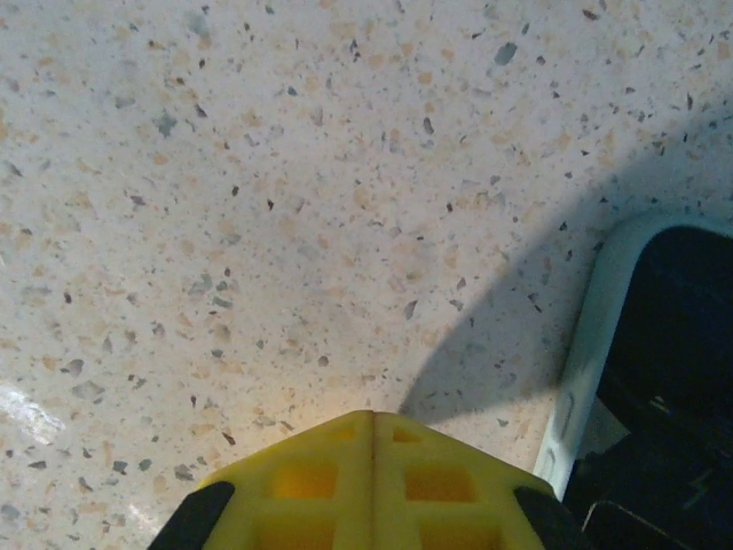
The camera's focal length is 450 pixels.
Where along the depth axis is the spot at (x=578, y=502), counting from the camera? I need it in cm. Roughly 10 cm.
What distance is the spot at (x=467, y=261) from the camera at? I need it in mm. Somewhere near 97 mm.
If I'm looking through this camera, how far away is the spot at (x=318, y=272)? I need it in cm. The depth is 9 cm.
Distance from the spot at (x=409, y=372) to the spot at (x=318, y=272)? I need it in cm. I'd say 3 cm.
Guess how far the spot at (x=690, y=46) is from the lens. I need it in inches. Depth: 4 in.
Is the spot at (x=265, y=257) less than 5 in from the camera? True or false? True.
